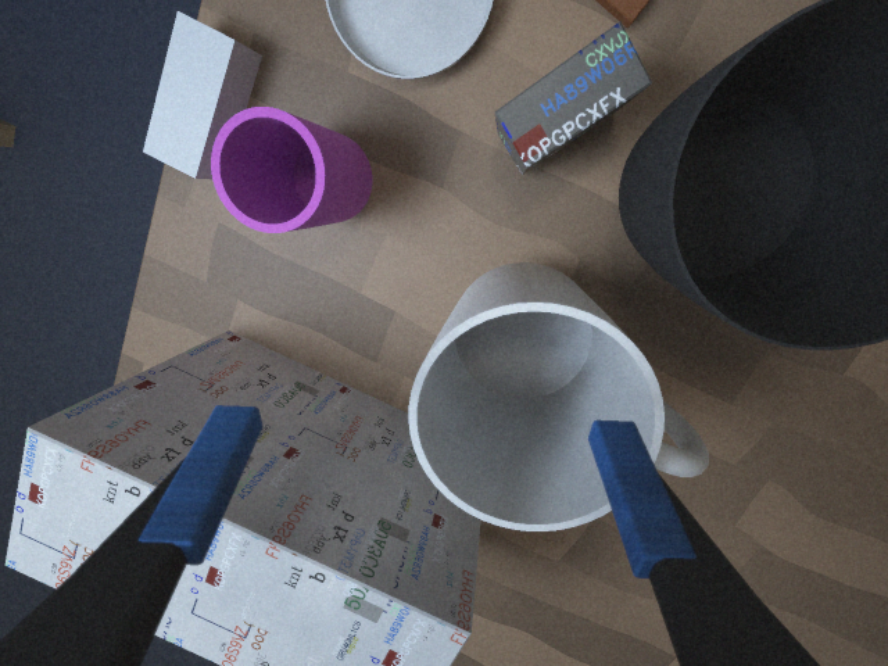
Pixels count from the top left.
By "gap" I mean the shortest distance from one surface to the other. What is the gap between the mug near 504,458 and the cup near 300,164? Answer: 0.067 m
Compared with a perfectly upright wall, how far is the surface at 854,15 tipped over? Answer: 1 deg
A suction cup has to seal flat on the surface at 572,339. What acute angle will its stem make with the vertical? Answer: 0 deg
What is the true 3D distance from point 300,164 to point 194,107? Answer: 0.052 m
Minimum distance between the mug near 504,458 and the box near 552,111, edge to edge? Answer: 0.041 m
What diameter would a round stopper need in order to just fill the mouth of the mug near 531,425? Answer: 0.076 m
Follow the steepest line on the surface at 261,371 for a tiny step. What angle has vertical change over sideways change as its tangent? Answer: 90 deg
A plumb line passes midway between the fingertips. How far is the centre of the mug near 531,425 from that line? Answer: 0.034 m
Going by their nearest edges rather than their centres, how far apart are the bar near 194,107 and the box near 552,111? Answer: 0.123 m
